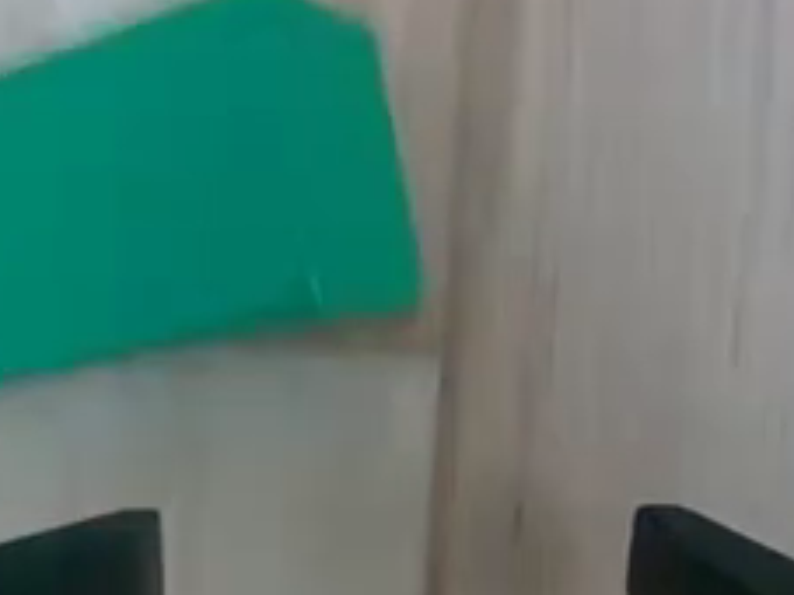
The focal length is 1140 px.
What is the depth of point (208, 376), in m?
0.119
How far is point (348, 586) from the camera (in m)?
0.118
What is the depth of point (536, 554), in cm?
11.6
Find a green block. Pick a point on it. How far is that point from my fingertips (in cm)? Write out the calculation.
Where the fingertips would meet: pixel (400, 563), depth ≈ 11.0 cm
Green block: pixel (113, 187), depth ≈ 10.9 cm
Ahead = object depth − fingertip depth = 10.9 − 11.0 = -0.1 cm
Right of the fingertips ≈ -2.7 cm
Down from the fingertips ≈ -3.6 cm
Distance = √(ahead² + right² + down²) = √((-0.1)² + (-2.7)² + (-3.6)²) = 4.5 cm
